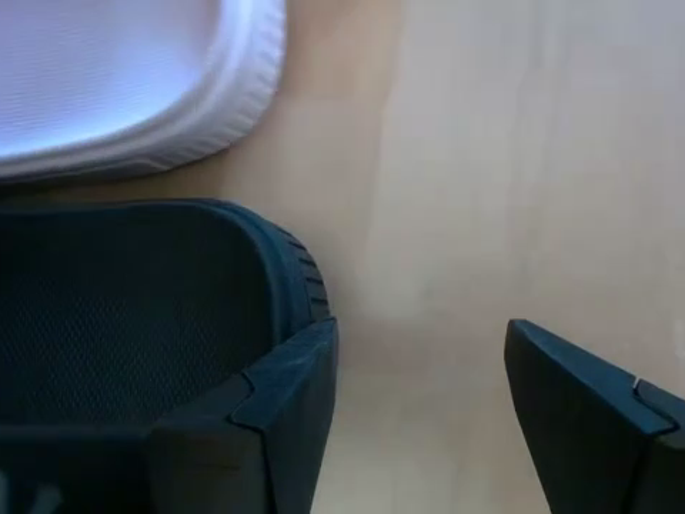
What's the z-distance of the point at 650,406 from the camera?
0.062 metres from the camera.
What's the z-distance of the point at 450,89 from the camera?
0.129 metres from the camera.
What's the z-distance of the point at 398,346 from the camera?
0.125 metres from the camera.
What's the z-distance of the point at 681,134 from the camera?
0.110 metres from the camera.
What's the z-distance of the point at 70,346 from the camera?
0.131 metres from the camera.
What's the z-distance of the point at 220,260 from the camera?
0.123 metres from the camera.
